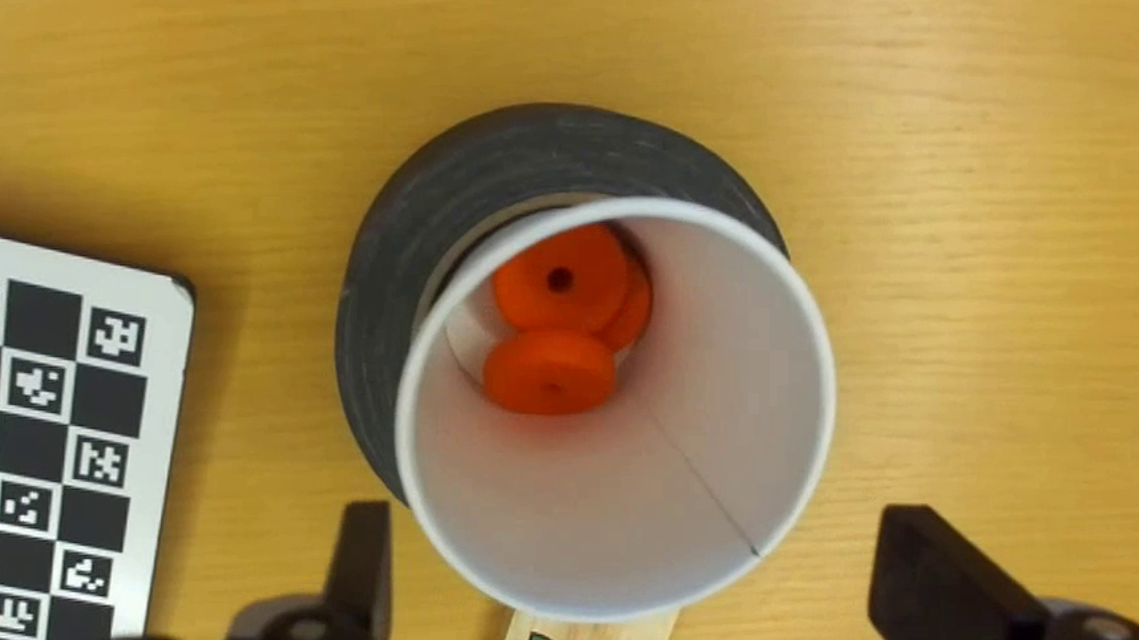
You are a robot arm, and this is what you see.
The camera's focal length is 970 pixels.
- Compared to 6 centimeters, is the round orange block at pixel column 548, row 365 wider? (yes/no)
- no
